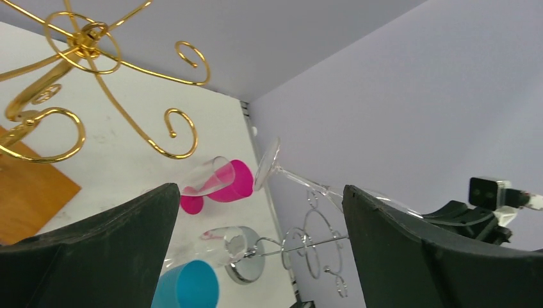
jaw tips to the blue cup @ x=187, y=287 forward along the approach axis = 30 mm
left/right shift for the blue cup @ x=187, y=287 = left by 121 mm
